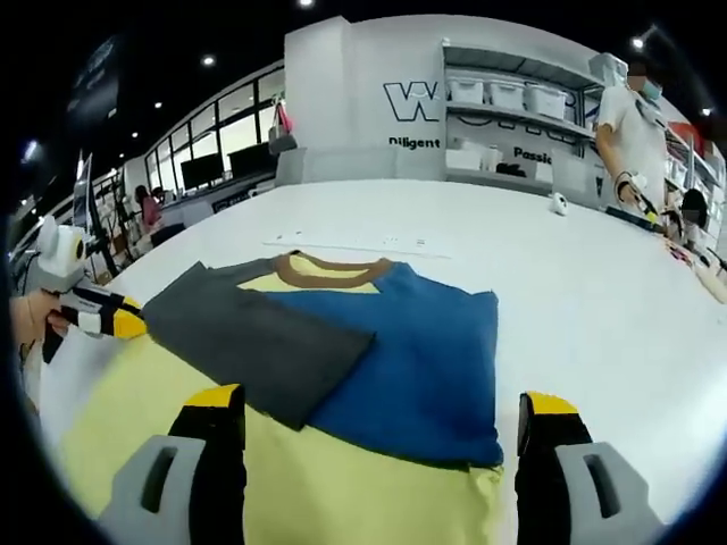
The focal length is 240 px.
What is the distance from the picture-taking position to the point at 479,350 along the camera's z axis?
0.441 feet

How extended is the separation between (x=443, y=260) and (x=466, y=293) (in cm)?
7.5

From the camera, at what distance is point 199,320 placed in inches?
7.23

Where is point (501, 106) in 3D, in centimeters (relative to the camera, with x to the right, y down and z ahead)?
(95.7, -137.7, 127.6)

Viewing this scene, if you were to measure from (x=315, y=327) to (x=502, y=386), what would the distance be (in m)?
0.14

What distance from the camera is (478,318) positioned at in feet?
0.54

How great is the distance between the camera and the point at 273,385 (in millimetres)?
132

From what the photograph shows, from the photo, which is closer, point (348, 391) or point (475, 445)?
point (475, 445)

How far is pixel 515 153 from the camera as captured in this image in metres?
1.86

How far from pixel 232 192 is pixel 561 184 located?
2847 millimetres

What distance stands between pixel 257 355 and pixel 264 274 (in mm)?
131

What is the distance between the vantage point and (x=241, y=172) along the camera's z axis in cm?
295.6

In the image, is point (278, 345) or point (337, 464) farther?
point (278, 345)

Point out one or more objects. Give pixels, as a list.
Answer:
- white bench [591, 307]
- yellow template [375, 494]

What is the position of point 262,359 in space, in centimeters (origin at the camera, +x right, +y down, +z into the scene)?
(-8.1, 5.3, 15.0)

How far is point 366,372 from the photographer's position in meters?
0.14

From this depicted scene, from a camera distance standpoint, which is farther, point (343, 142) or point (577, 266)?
point (343, 142)

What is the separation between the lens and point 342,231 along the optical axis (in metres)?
0.37
